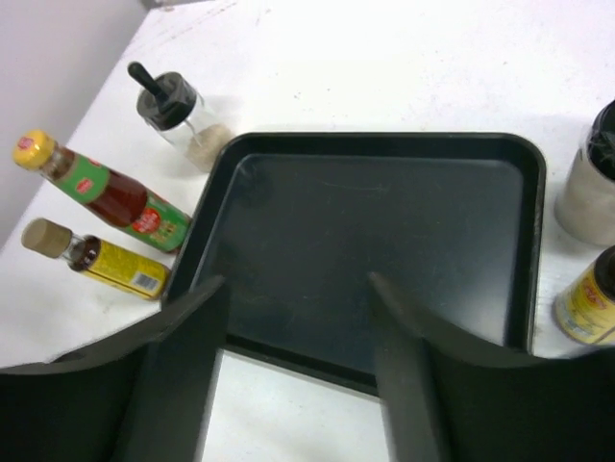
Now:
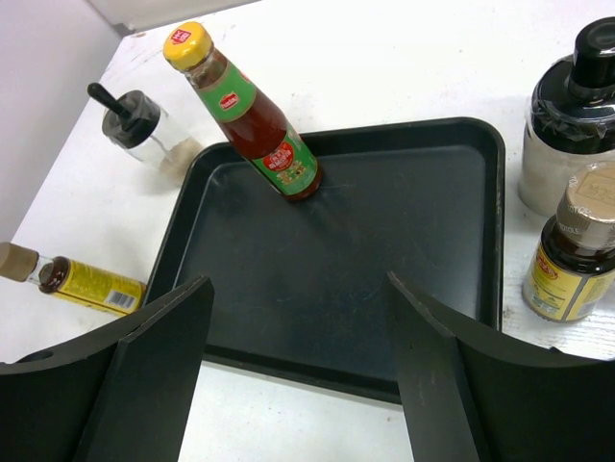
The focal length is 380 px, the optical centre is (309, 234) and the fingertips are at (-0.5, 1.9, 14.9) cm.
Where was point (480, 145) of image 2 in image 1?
[520, 163]
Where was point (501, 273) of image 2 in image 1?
[534, 293]
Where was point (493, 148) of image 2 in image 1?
[534, 168]
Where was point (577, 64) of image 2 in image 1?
out of view
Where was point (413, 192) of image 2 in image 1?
[448, 203]
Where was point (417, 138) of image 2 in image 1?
[457, 148]
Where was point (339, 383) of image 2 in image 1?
[360, 383]
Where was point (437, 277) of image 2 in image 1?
[467, 288]
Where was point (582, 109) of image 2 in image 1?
out of view
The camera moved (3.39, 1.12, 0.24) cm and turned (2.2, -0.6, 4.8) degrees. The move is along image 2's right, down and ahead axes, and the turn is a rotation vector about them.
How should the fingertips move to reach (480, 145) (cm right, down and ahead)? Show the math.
Same point in image 1: (520, 163)
Lens distortion: small
Corrected for the turn = (520, 163) rotated by (-2.2, 0.6, -4.8) degrees = (518, 160)
Parallax in x = 518 - 480 = 38 px
Pixels from centre = 518 - 309 = 209 px
Depth = (focal length × move right - pixels from centre × move ahead) / parallax = (380 × 3.39 - 209 × 0.24) / 38 = (1288.2 - 50.16) / 38 = 1238.04 / 38 = 32.6 cm
Right of the camera ≈ 14.9 cm
Down from the camera ≈ -7.7 cm
Offset = (right, down, depth) - fingertips = (14.9, -7.7, 32.6) - (-0.5, 1.9, 14.9) = (15.4, -9.6, 17.7) cm
Between the fingers? no
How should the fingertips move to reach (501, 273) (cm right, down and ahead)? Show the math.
Same point in image 1: (534, 293)
Lens distortion: small
Corrected for the turn = (534, 293) rotated by (-2.2, 0.6, -4.8) degrees = (546, 289)
Parallax in x = 546 - 501 = 45 px
Pixels from centre = 546 - 309 = 237 px
Depth = (focal length × move right - pixels from centre × move ahead) / parallax = (380 × 3.39 - 237 × 0.24) / 45 = (1288.2 - 56.88) / 45 = 1231.32 / 45 = 27.4 cm
Right of the camera = (x - centre x) × depth / focal length = (501 - 309) × 27.4 / 380 = 13.8 cm
Down from the camera = (y - centre y) × depth / focal length = (273 - 234) × 27.4 / 380 = 2.8 cm
Offset = (right, down, depth) - fingertips = (13.8, 2.8, 27.4) - (-0.5, 1.9, 14.9) = (14.3, 0.9, 12.5) cm
Between the fingers? no
